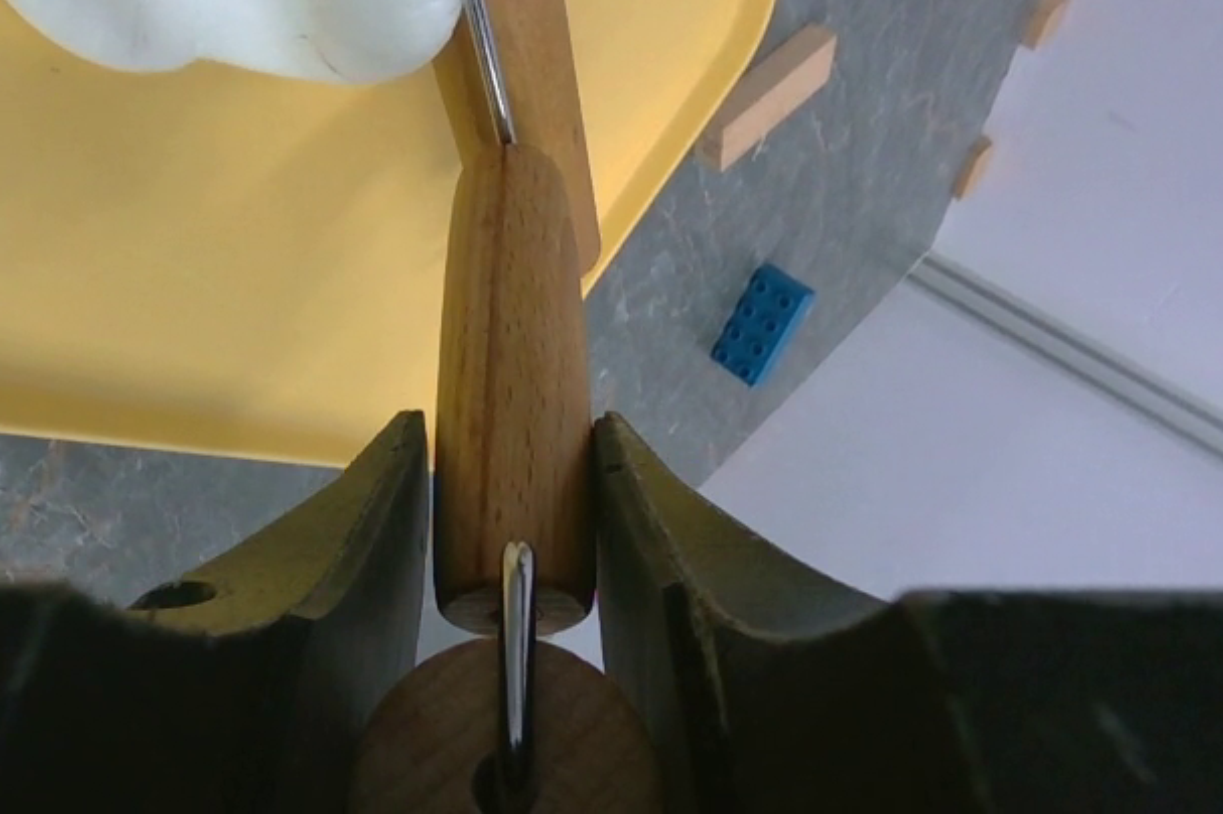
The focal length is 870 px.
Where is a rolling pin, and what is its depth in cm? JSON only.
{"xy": [512, 436], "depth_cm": 13.0}
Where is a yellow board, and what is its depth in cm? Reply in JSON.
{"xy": [9, 238], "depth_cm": 17.3}
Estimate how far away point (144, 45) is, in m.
0.15
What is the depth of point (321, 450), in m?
0.28
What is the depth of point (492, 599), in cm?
11.9
